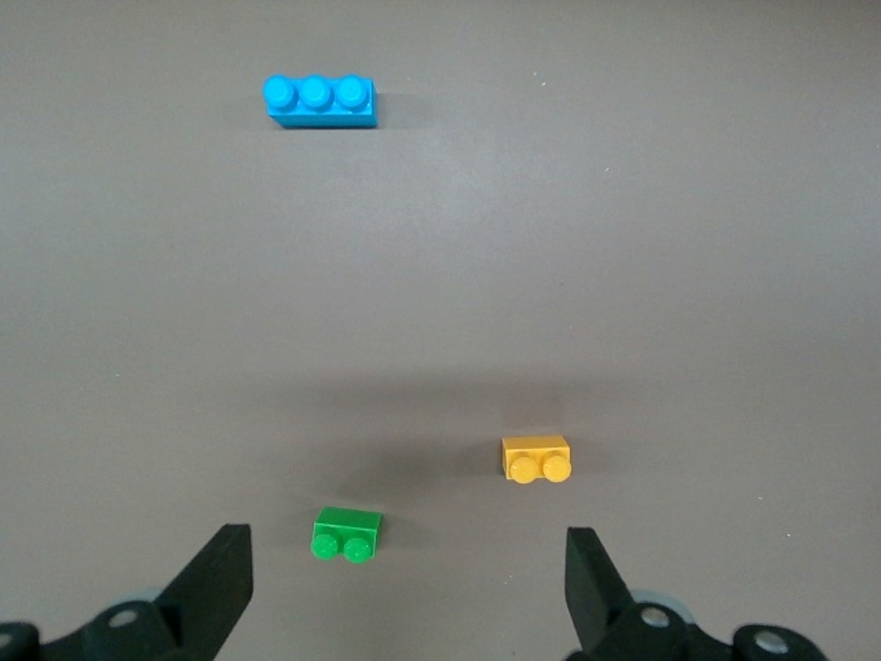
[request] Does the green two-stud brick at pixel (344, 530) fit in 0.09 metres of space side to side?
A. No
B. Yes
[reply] B
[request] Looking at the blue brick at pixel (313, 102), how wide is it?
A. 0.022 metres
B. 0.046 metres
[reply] B
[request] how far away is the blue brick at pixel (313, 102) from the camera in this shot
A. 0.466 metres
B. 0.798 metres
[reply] A
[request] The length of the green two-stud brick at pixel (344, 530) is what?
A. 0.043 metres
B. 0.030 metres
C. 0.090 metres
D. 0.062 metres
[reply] D
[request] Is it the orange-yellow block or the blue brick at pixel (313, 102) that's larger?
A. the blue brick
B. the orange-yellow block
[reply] A
